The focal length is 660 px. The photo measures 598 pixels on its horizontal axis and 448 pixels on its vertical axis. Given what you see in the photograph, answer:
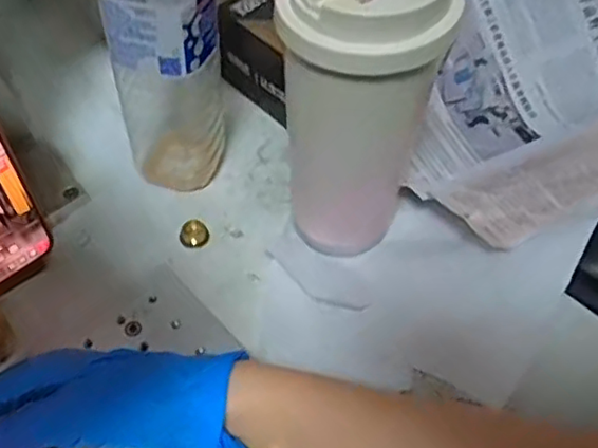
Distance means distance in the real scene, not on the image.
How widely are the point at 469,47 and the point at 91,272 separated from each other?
0.314 metres

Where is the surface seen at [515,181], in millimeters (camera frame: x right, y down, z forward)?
(141, -26, 458)

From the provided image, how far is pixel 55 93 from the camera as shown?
21.91 inches

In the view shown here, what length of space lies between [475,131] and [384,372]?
19.9 cm

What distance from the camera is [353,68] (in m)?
0.319

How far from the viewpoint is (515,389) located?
0.390 meters

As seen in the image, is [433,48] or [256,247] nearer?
[433,48]

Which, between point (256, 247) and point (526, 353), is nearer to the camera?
point (526, 353)

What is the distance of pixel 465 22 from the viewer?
1.668 ft

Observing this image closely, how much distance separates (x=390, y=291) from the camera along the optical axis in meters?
0.423

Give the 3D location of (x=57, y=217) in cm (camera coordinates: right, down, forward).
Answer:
(-17.5, -0.5, 46.6)

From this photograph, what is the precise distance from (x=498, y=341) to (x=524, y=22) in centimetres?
25.0

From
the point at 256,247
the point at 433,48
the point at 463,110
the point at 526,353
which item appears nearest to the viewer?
the point at 433,48

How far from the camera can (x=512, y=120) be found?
0.510 m

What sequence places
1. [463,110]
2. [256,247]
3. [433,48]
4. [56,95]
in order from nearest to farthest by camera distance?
[433,48] < [256,247] < [463,110] < [56,95]

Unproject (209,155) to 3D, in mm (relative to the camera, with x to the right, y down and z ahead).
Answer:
(-68, -49, 495)

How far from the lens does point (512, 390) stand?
1.279 ft

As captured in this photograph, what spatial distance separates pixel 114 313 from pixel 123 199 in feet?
0.326

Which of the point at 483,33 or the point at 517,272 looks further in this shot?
the point at 483,33

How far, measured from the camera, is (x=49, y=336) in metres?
0.396

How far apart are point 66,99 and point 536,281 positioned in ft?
1.280

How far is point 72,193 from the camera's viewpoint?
18.34 inches

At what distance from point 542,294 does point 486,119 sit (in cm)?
14.7
